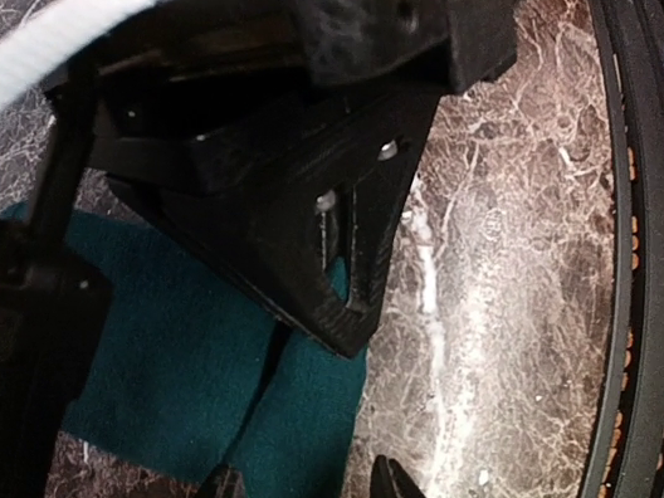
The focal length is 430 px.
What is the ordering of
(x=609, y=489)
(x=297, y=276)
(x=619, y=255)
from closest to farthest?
1. (x=297, y=276)
2. (x=609, y=489)
3. (x=619, y=255)

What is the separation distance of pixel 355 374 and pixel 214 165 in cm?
10.0

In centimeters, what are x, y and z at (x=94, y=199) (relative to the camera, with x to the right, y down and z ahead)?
(-9.5, -2.0, 15.5)

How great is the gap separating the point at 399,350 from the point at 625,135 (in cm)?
15.4

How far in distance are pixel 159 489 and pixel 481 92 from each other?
0.20 meters

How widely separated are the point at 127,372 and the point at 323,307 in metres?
0.08

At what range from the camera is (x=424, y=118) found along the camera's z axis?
93 mm

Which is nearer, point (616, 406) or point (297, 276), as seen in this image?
point (297, 276)

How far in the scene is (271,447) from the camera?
12.5cm

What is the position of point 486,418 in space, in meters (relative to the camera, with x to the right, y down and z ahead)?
(0.054, 0.058, 0.135)

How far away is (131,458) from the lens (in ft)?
0.41

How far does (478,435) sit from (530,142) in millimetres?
119

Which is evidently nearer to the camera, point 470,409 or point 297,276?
point 297,276

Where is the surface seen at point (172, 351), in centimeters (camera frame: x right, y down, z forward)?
(-5.2, 3.4, 13.3)

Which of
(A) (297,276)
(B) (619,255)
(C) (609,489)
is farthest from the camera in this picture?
(B) (619,255)

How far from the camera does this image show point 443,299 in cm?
14.7

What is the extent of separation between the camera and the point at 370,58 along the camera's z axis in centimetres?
3.3

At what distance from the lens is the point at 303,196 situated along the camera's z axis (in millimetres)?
69

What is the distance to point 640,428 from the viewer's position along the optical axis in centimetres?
13.3

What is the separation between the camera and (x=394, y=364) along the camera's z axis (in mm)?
140

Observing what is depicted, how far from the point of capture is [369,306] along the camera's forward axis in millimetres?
119

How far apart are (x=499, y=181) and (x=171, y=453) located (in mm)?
156
